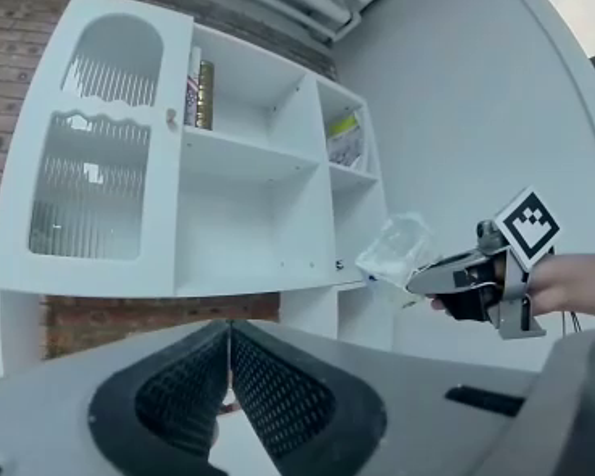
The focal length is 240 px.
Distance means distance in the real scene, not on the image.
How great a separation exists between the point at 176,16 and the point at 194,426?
0.705 meters

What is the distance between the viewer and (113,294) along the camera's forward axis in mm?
302

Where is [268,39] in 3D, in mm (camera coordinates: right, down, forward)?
(-92, -1027, 1025)

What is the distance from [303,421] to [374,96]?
1433mm

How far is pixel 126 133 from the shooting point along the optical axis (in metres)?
0.322

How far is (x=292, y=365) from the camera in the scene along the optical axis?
0.080 m

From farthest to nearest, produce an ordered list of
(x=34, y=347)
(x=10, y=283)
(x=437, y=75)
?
(x=437, y=75) → (x=34, y=347) → (x=10, y=283)

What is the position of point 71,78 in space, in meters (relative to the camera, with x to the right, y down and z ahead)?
(-0.382, -0.280, 0.247)

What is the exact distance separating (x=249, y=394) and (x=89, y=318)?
676 mm

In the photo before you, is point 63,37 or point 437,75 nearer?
point 63,37

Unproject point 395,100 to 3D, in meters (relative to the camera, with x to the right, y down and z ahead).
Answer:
(0.516, -0.646, 1.102)

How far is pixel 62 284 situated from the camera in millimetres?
251

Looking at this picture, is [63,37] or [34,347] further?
[34,347]

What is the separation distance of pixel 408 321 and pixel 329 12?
1.487m

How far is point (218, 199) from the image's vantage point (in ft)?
2.275

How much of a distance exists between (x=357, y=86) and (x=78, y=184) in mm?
1448

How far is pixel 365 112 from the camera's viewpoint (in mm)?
872

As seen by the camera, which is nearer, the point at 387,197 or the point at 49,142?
the point at 49,142

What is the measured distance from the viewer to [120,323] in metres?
0.550

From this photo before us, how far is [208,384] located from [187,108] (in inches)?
20.31

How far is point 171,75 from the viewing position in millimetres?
374

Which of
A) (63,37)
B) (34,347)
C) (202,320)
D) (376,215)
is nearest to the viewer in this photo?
(63,37)

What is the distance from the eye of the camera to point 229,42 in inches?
19.91
